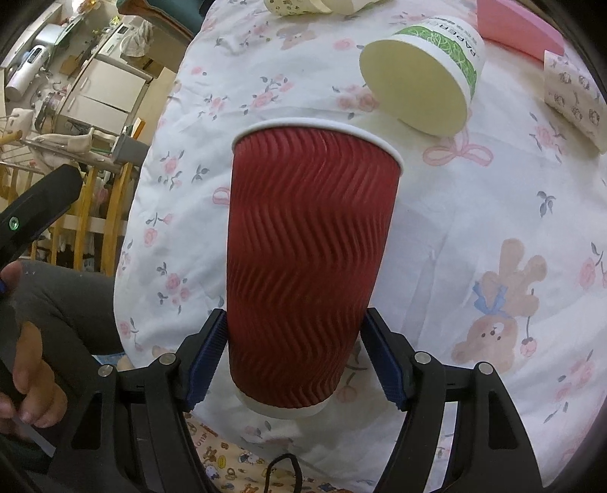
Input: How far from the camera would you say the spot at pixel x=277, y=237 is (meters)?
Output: 0.079 meters
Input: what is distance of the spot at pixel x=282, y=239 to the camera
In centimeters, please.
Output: 7.9 centimeters
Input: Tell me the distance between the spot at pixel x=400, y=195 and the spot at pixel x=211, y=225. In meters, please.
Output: 0.145 meters
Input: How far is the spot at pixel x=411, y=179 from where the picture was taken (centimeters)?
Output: 12.6 centimeters
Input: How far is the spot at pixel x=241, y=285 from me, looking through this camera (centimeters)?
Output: 8.9 centimeters
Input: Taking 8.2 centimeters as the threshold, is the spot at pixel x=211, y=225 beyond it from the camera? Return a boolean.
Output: true
